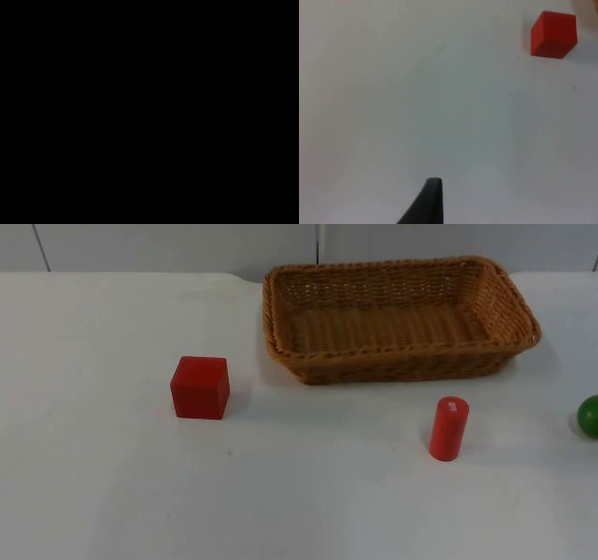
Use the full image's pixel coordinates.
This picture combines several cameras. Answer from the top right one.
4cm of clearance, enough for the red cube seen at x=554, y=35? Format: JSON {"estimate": false}
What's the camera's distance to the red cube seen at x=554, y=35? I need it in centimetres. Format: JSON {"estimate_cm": 40.8}
